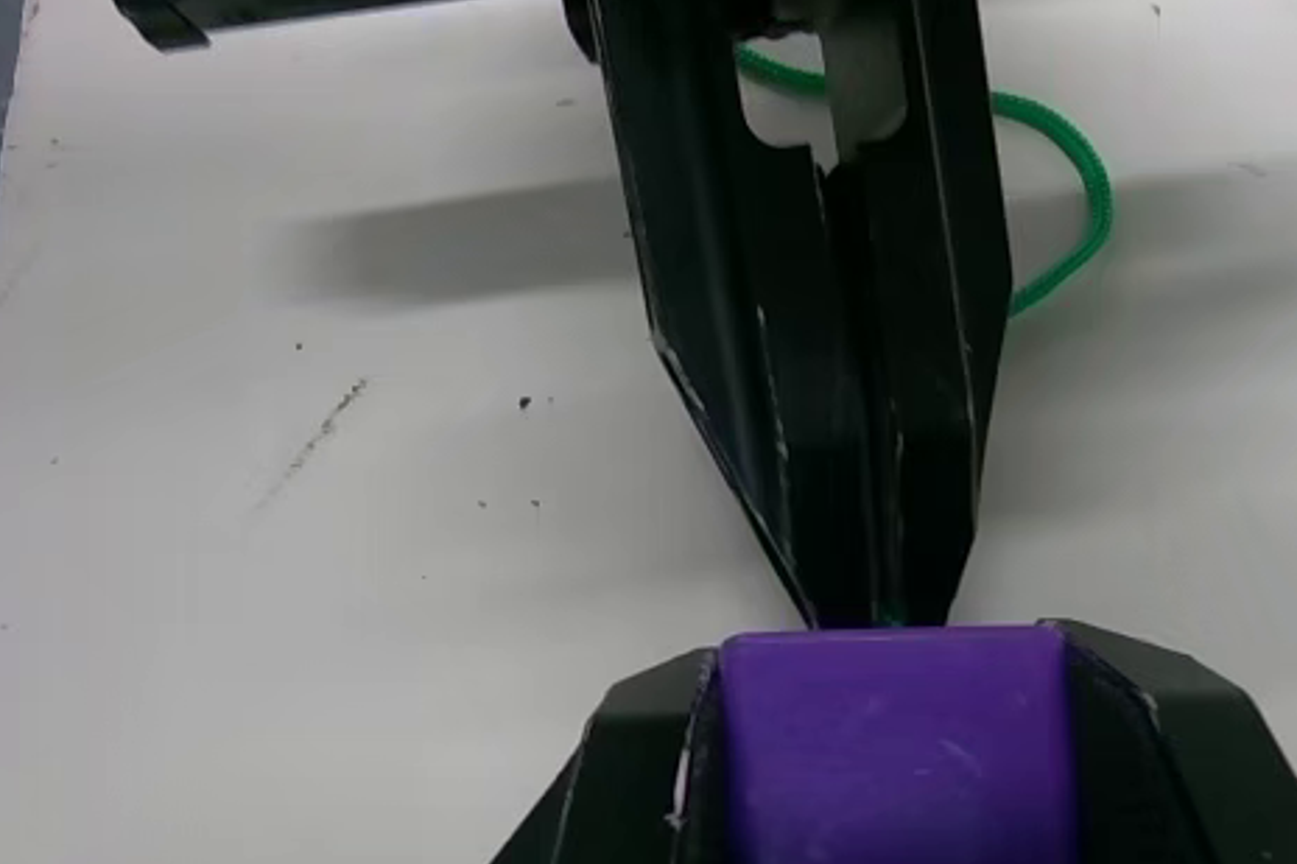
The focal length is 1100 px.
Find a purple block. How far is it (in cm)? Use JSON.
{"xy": [904, 801], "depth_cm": 8.2}
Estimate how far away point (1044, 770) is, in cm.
8.4
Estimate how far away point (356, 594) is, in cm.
12.6
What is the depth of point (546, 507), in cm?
13.1
